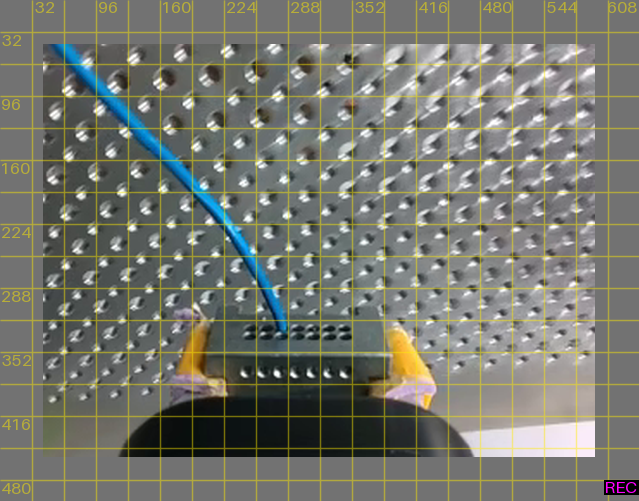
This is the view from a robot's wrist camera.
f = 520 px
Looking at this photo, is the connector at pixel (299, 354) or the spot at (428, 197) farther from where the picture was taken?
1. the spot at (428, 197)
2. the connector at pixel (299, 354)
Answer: 1
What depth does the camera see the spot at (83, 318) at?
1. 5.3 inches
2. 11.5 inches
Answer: 2
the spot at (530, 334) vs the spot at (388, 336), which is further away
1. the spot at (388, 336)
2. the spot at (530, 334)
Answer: 2
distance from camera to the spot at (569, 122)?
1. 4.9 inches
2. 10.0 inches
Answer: 2
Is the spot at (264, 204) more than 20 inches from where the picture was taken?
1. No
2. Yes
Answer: 1
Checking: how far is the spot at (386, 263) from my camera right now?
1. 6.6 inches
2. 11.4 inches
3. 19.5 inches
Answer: 2
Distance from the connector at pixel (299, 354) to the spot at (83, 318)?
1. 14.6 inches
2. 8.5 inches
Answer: 2
